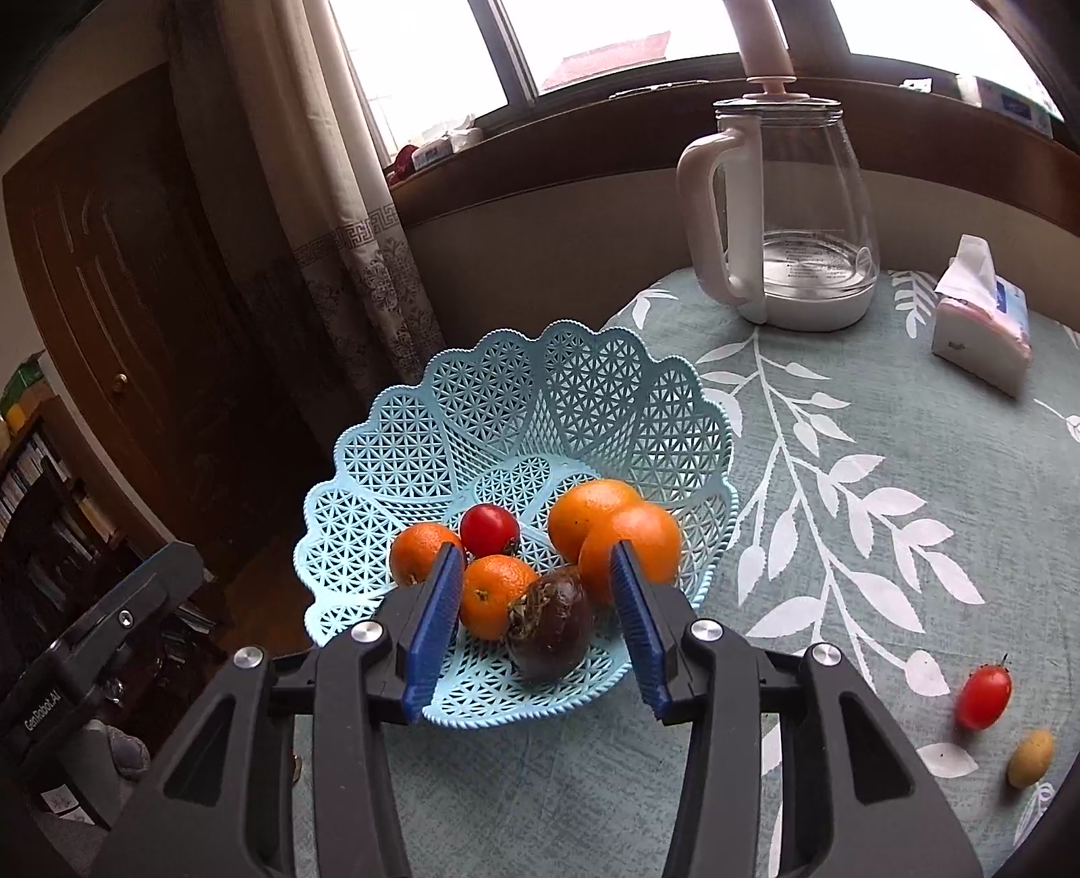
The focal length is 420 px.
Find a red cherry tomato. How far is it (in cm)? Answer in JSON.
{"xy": [490, 529], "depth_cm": 19.6}
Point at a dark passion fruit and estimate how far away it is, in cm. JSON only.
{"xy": [554, 632], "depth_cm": 12.7}
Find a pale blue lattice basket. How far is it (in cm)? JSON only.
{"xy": [608, 406], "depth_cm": 23.6}
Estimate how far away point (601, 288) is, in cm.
64.8
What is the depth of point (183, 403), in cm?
110.6
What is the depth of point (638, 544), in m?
0.14
